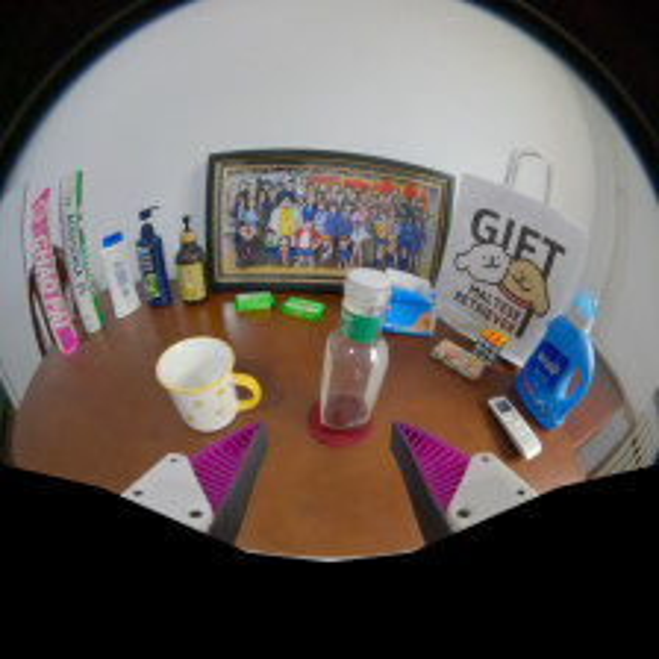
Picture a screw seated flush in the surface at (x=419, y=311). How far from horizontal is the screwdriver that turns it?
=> 10 deg
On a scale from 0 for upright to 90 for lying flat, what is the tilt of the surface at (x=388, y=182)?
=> 4 deg
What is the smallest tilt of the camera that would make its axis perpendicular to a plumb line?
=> 35 deg
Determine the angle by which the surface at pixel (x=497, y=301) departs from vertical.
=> 2 deg
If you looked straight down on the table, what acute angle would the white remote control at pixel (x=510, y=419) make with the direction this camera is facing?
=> 14 deg
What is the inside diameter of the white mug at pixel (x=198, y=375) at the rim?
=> 9 centimeters
